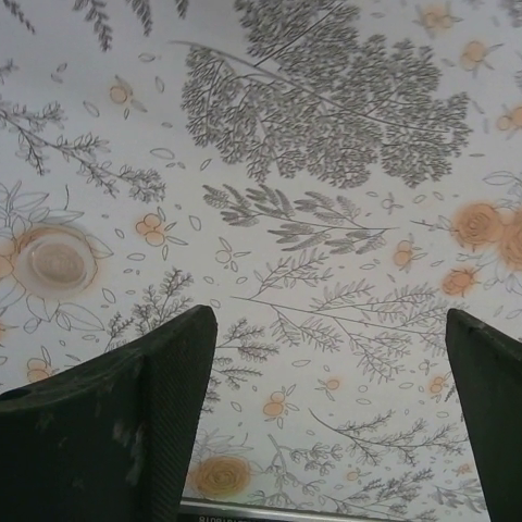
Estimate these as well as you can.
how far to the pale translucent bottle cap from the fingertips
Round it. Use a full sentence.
The distance separating the pale translucent bottle cap from the fingertips is 6 in.
